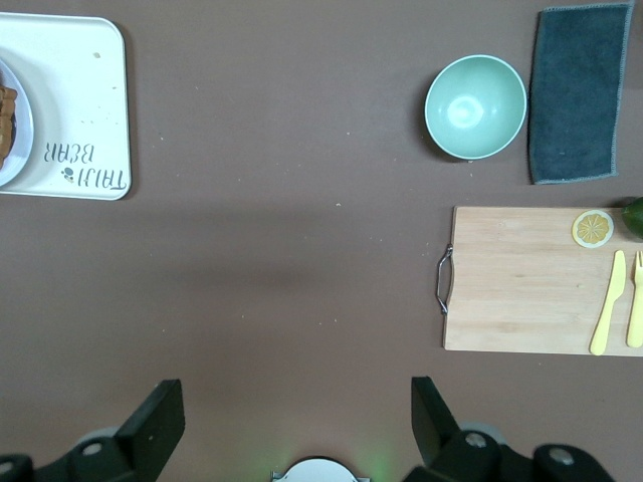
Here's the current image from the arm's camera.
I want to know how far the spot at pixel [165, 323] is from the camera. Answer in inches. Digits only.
26.4
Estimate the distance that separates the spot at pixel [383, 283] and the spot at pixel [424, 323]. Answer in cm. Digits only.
9.8
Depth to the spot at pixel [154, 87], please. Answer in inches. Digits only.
23.1
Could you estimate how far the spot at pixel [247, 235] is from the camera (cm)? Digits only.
62.8
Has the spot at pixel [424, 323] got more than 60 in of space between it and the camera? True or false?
False.
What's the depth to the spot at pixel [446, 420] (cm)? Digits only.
11.6
